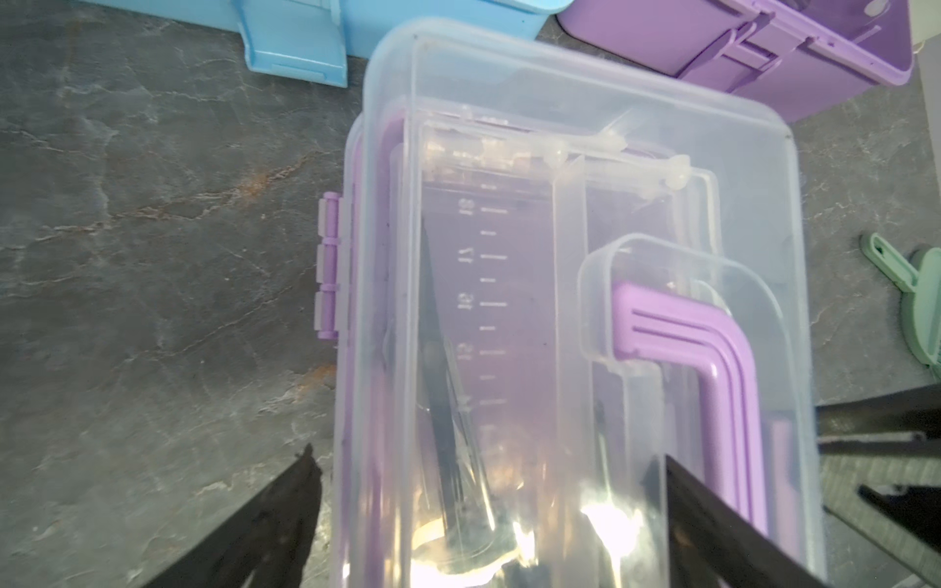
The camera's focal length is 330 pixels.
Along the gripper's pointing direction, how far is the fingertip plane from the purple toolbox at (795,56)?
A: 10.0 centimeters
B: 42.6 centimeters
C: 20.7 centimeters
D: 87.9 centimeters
C: 20.7 centimeters
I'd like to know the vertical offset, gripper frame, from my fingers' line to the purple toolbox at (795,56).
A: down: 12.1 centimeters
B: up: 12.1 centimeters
B: up: 12.1 centimeters
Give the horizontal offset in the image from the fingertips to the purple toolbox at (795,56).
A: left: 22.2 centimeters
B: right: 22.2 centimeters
B: right: 22.2 centimeters
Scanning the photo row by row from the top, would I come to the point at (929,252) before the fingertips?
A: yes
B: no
A: yes
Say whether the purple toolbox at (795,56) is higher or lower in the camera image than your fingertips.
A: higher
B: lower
A: higher
